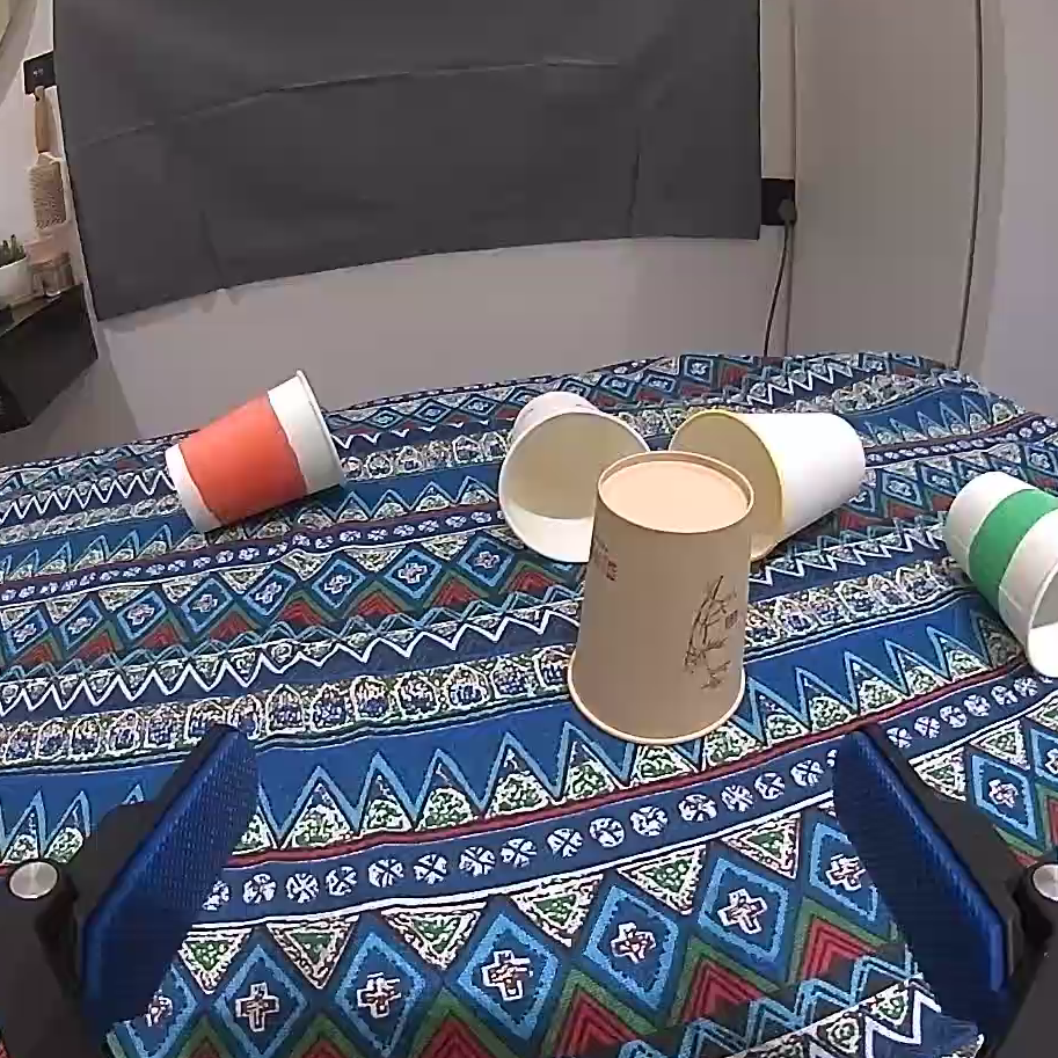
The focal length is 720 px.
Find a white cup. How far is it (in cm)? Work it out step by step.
Pixel: (559, 447)
Edges: (523, 541), (595, 406)
Apparent span = √((595 − 523)² + (541 − 406)²) = 153 px
Actual span ≈ 7.4 cm
Depth = focal length × actual span / apparent span = 720 × 7.4 / 153 = 34.8 cm
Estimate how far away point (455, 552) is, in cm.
35.9
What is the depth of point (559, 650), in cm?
29.4
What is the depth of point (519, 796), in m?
0.231
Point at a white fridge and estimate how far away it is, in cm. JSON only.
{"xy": [984, 133], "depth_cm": 67.4}
